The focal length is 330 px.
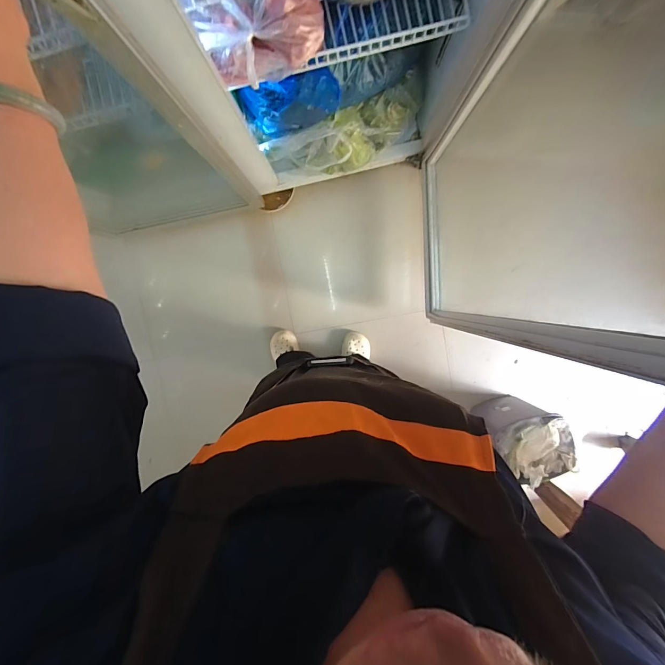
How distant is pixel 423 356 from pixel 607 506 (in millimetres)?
986

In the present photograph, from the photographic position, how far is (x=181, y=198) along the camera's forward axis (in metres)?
1.278

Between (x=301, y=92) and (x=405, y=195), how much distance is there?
59.8cm

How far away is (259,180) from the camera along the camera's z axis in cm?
112.1

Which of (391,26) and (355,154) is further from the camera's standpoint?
(355,154)

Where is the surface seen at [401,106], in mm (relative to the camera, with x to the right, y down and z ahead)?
(206, -677, 1002)

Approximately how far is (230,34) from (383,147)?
0.624 m

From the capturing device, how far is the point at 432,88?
3.160ft

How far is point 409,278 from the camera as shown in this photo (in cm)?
133.5

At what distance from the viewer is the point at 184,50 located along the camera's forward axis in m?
0.533

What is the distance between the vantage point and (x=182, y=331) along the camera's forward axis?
57.19 inches

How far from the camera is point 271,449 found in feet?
0.827

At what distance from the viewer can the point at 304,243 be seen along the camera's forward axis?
1.372 m

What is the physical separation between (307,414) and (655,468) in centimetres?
37.4

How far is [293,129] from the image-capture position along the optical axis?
93.6cm

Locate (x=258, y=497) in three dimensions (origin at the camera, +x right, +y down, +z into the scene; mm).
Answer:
(-47, 106, 215)

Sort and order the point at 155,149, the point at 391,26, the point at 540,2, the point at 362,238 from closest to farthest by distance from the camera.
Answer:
the point at 540,2
the point at 391,26
the point at 155,149
the point at 362,238

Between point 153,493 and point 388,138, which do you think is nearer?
point 153,493

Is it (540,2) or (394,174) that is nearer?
(540,2)

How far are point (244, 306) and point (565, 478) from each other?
55.04 inches

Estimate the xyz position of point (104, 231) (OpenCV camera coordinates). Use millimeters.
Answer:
(-825, -364, 1209)

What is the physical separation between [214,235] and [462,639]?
4.768 ft

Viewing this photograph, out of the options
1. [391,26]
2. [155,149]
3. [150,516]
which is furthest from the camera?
[155,149]
